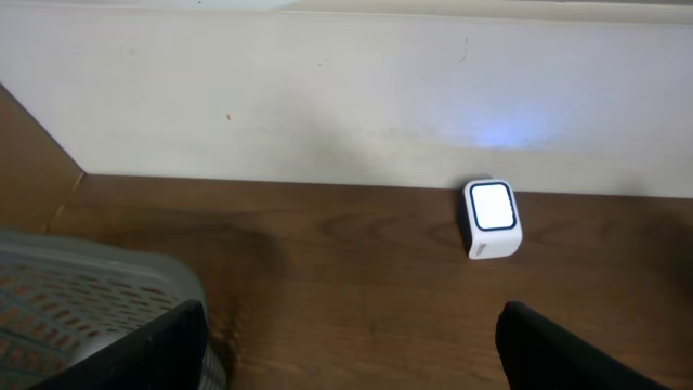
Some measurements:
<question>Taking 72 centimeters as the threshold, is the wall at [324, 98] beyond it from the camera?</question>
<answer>nope</answer>
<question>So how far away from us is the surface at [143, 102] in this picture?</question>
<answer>58.1 centimeters</answer>
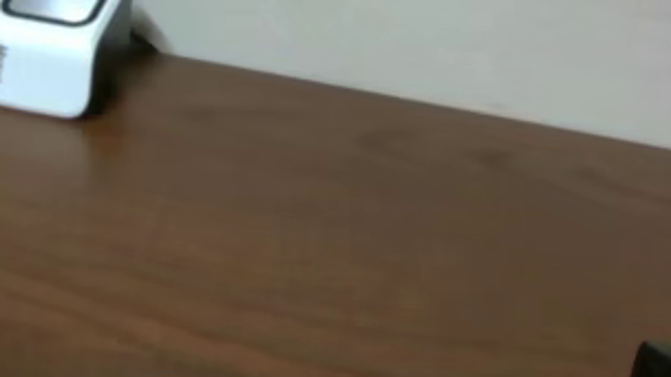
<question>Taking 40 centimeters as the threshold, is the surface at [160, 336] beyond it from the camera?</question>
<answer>nope</answer>
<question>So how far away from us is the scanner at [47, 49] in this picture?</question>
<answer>46.2 centimeters</answer>
